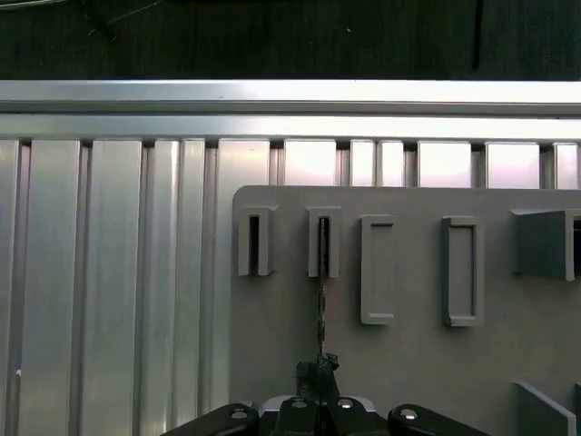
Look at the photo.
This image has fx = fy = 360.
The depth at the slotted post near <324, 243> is 7.2 inches.
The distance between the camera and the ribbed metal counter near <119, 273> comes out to 8.5 inches.
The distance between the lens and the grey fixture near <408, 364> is 7.9 inches.
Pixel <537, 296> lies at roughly 7.9 inches from the camera.
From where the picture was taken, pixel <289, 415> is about 4.2 inches away.
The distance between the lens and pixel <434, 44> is 41.2 inches.
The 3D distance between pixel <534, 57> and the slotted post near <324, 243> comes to 47.8 inches.
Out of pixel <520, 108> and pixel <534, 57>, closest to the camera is pixel <520, 108>.
